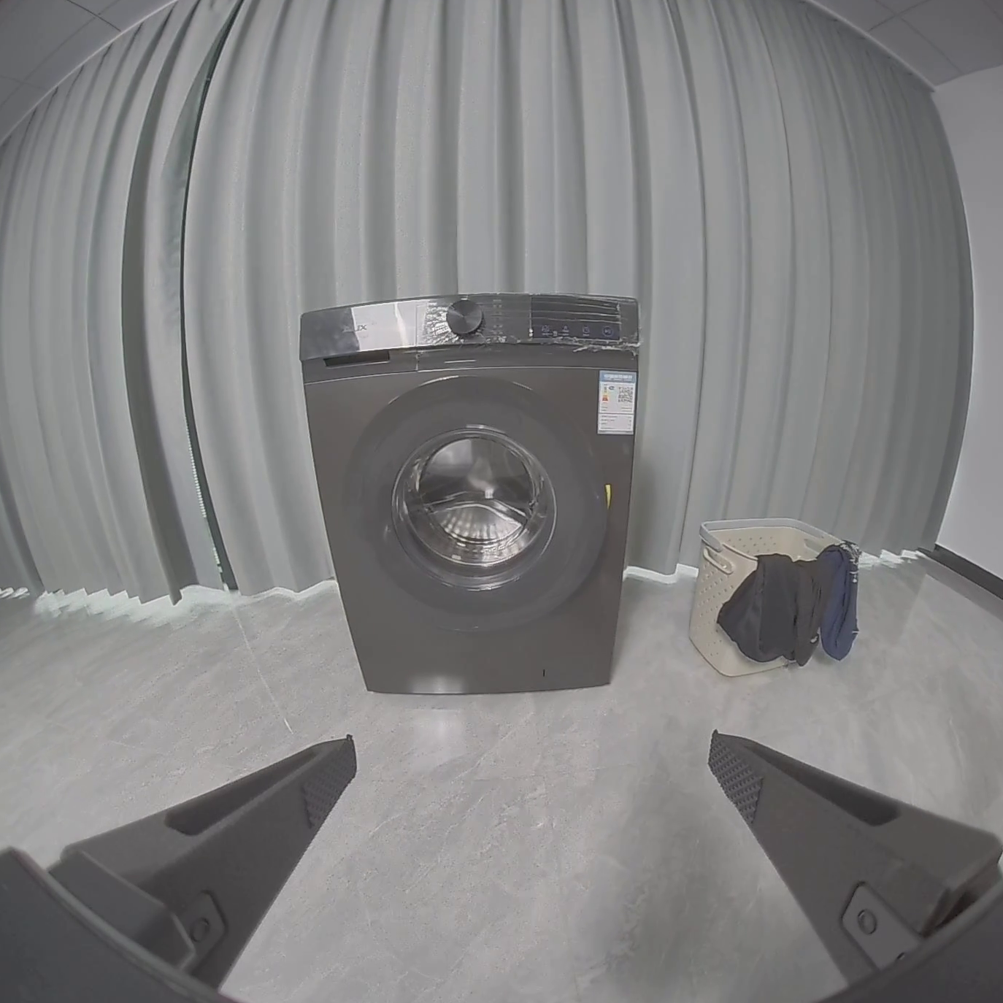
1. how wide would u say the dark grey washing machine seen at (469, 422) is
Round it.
Around 58cm, I'd say.
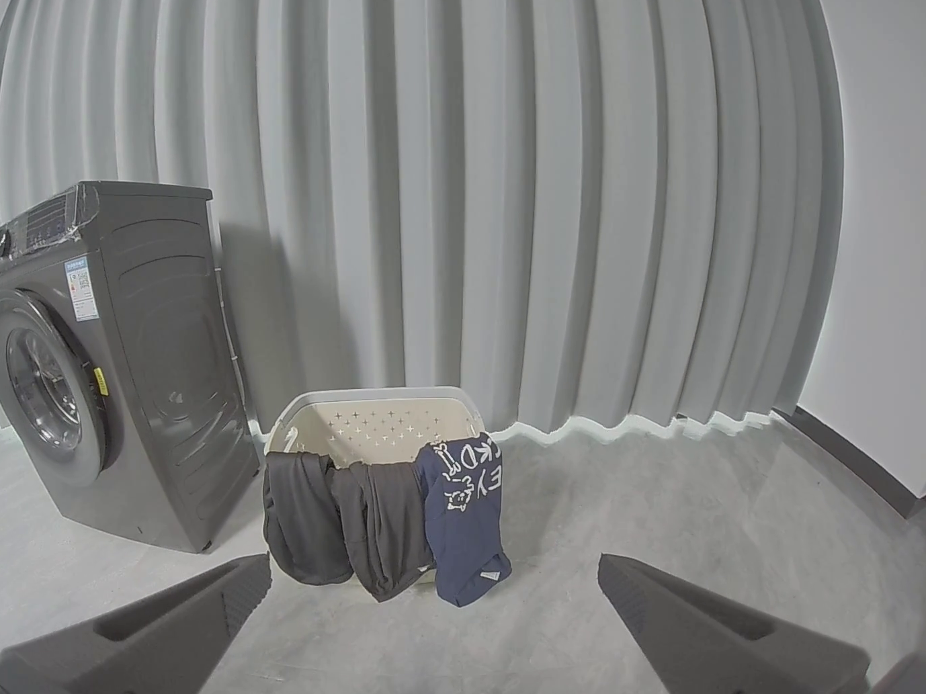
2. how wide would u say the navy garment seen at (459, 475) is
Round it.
Around 12cm, I'd say.
